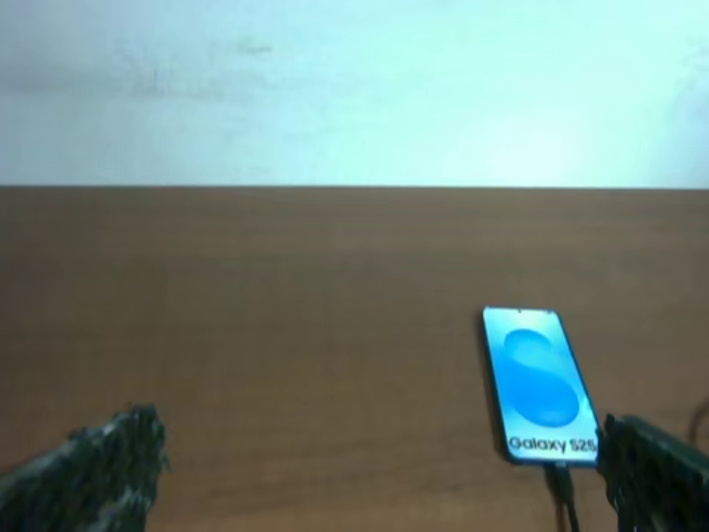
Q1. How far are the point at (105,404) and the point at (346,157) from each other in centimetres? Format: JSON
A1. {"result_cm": 39.1}

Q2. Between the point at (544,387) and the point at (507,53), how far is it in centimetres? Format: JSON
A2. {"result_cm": 39.0}

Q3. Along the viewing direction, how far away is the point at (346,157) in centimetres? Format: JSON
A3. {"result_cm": 62.0}

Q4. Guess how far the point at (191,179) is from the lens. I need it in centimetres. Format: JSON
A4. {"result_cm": 62.4}

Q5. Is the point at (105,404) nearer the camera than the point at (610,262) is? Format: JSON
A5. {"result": true}

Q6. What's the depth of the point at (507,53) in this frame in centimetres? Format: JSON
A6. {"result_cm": 55.2}

